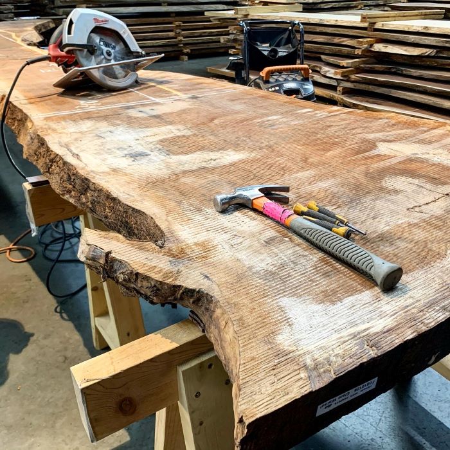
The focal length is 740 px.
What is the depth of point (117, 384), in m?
1.238
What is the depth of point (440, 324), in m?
1.171
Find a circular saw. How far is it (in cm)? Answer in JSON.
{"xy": [97, 51], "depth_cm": 212.9}
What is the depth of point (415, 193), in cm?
145.2
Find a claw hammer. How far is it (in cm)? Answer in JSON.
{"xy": [312, 232], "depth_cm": 128.7}
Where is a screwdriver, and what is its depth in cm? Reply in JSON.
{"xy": [333, 216], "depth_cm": 134.0}
